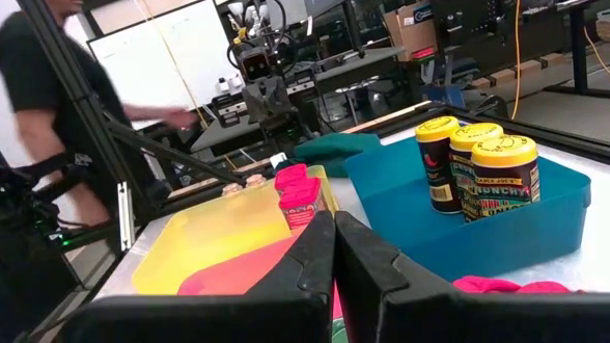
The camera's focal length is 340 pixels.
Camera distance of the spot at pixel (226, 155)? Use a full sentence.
The estimated depth of the spot at pixel (226, 155) from the camera is 1.230 m.
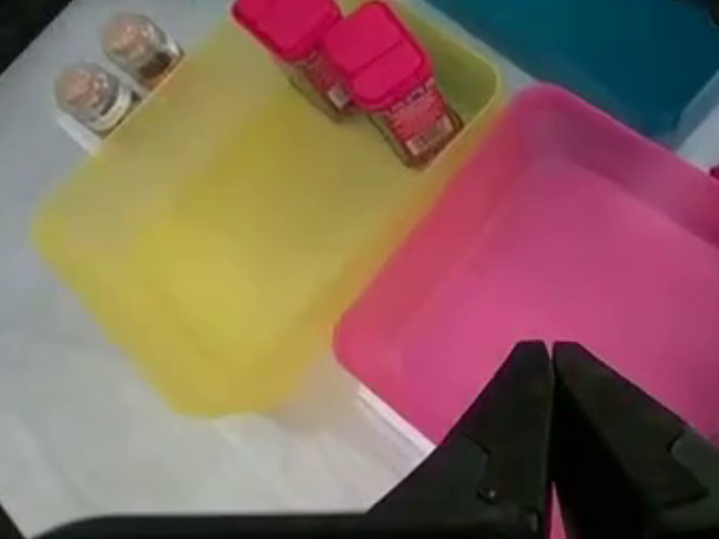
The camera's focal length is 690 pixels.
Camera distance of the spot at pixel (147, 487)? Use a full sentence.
The estimated depth of the spot at pixel (147, 487) from the camera is 0.457 m.
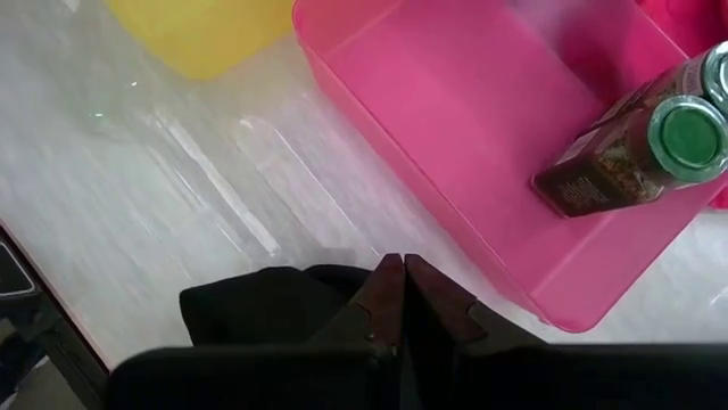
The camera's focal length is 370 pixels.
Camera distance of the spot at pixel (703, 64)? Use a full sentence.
The estimated depth of the spot at pixel (703, 64) from the camera is 0.187 m.
